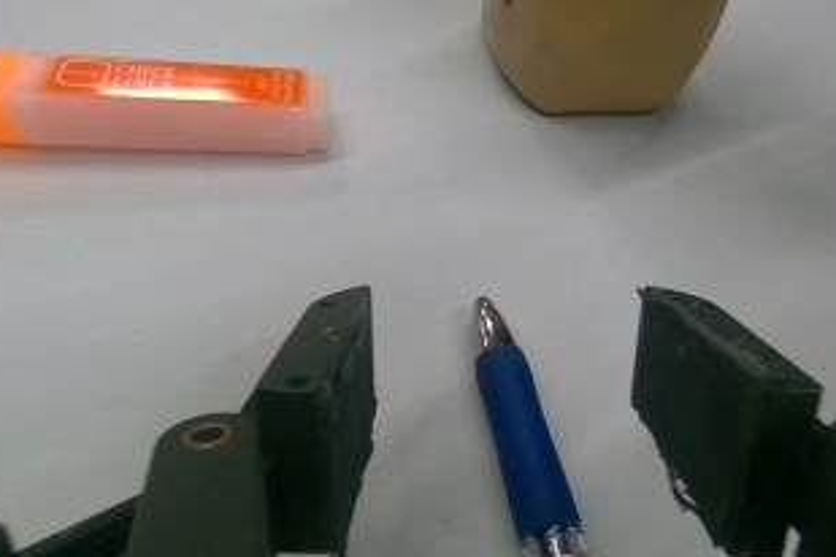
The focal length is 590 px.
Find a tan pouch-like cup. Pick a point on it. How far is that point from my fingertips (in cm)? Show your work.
Where the fingertips would meet: at (498, 335), depth ≈ 11.2 cm
Tan pouch-like cup: at (591, 55), depth ≈ 17.2 cm
Forward = object depth - fingertip depth = 17.2 - 11.2 = 6.0 cm
Right of the fingertips ≈ 3.3 cm
Down from the fingertips ≈ -8.1 cm
Straight-line distance = sqrt(forward^2 + right^2 + down^2) = sqrt(6.0^2 + 3.3^2 + (-8.1)^2) = 10.6 cm
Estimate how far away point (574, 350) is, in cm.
13.7
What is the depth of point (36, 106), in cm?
14.7
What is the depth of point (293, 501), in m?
0.070
